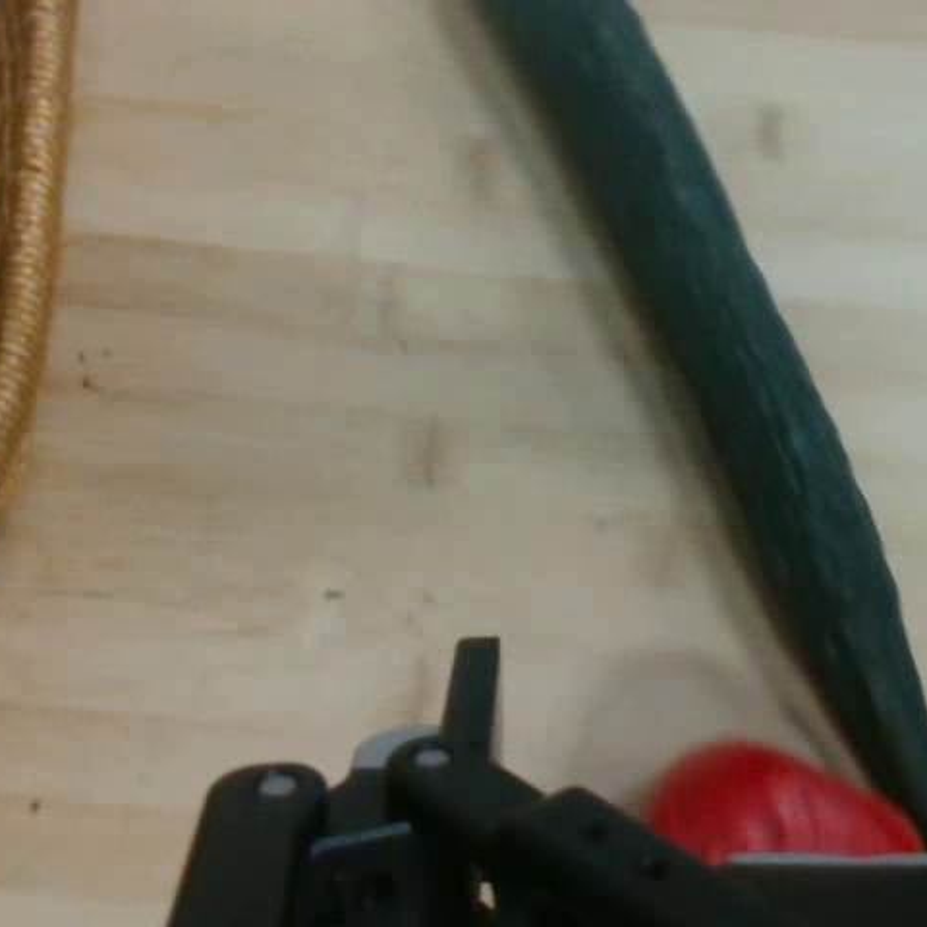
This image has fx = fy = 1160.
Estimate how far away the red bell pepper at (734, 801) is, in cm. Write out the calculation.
Actual size ≈ 5.7 cm
Edge pixels: (643, 806), (876, 794)
Size in pixels = √((876 − 643)² + (806 − 794)²) = 233 px
Depth = focal length × actual size ÷ size in pixels = 1160 × 5.7 ÷ 233 = 28.4 cm
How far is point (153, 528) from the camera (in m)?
0.34
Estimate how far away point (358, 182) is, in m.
0.37
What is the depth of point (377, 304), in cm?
36.3
